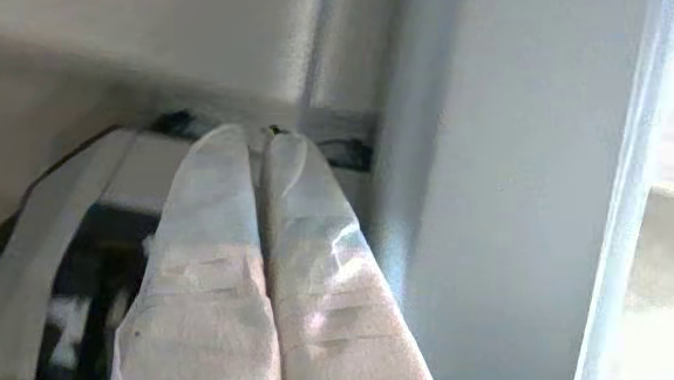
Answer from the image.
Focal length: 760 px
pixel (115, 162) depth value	34.8 inches
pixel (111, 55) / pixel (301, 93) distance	3.7 inches
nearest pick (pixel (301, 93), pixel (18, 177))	pixel (301, 93)
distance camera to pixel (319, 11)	14.3 inches
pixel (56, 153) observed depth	40.9 inches
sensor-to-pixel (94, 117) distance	40.9 inches
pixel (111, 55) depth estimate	13.9 inches
